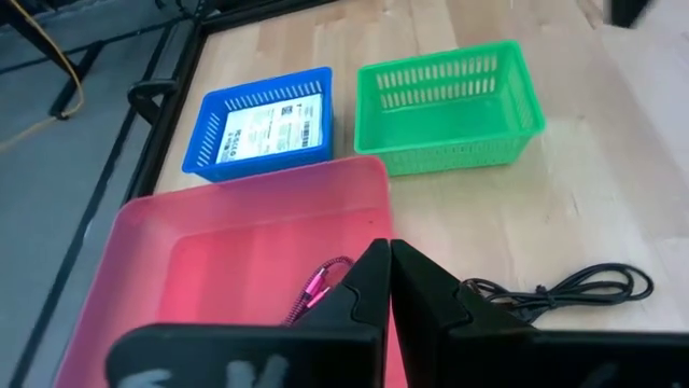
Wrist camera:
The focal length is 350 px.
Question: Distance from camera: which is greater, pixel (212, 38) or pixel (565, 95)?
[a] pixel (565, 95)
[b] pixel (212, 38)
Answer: [b]

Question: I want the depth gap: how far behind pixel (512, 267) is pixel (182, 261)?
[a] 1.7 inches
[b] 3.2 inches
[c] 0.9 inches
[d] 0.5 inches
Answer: [b]

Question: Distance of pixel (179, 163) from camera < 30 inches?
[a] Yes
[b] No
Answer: [a]

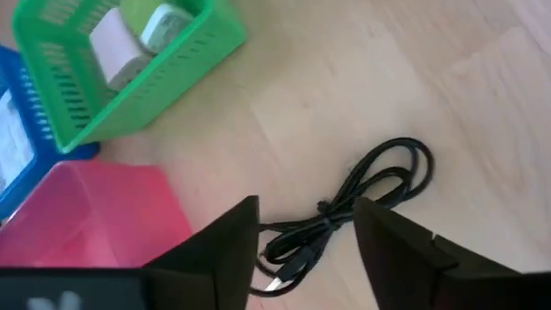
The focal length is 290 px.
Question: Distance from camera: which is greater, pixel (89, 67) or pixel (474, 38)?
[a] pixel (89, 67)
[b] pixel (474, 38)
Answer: [a]

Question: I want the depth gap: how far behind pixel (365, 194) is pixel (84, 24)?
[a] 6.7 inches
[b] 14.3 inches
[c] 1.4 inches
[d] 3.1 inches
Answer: [d]

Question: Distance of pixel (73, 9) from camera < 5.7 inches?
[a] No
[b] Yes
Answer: [a]

